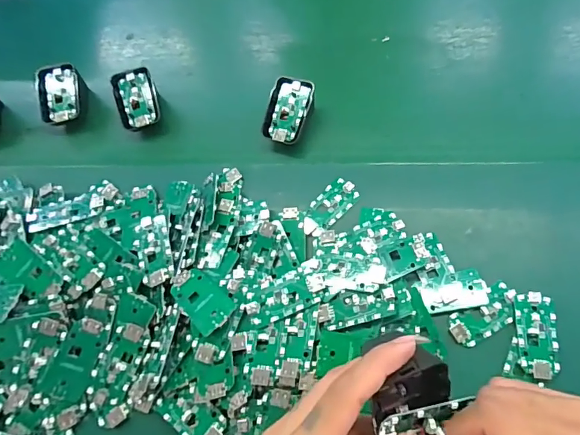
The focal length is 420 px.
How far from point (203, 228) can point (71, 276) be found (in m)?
0.12

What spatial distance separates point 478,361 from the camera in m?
0.33

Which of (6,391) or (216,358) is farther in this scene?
(6,391)

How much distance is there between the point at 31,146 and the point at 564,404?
56.2cm

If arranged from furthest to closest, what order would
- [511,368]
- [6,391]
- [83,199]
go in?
[83,199] → [6,391] → [511,368]

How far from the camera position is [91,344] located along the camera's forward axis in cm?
38.1

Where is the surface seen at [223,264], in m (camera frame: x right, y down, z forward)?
(-0.055, 0.039, 0.383)

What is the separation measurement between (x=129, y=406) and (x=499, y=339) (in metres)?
0.30

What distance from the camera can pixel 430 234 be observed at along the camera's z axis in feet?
1.22

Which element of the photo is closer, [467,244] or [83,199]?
[467,244]

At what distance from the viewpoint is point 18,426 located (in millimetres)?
385

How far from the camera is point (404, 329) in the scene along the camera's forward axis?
1.128 ft

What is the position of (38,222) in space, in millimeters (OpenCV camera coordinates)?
(-229, 1, 427)

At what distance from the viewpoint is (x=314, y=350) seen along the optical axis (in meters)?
0.34

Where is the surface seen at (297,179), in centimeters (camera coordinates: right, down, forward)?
(1.0, -4.1, 43.1)

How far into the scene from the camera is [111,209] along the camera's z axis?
433 mm

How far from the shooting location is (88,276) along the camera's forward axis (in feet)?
1.31

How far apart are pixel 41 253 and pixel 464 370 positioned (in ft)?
1.23

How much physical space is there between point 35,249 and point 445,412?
366mm

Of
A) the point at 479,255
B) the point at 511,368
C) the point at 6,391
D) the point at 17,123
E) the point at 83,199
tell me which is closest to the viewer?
the point at 511,368

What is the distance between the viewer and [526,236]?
36.0cm

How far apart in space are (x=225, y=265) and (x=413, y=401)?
19.4cm

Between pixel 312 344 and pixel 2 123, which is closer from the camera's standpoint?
pixel 312 344
